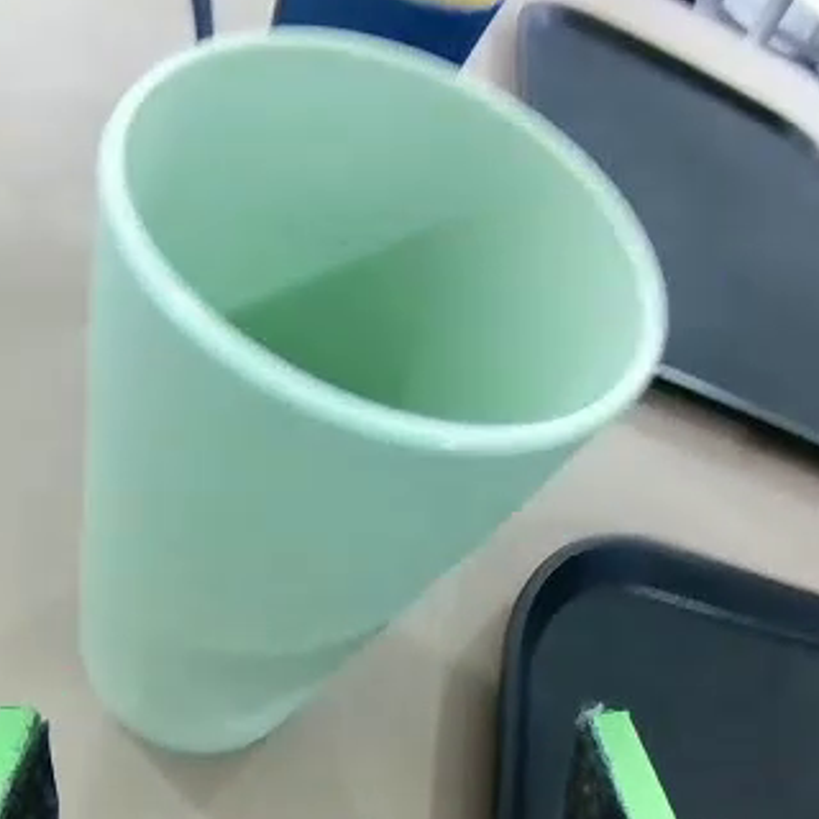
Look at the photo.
Operator: How long is the tall pale mint-green handleless tumbler from one end to the other? (Unit: millimetres)
Robot: Approximately 111 millimeters.
Operator: Camera-to-black tray at (815, 730) range? (Unit: millimetres)
Robot: Approximately 300 millimeters.
Operator: Depth of the tall pale mint-green handleless tumbler from the viewer? (Unit: millimetres)
Robot: Approximately 189 millimeters.
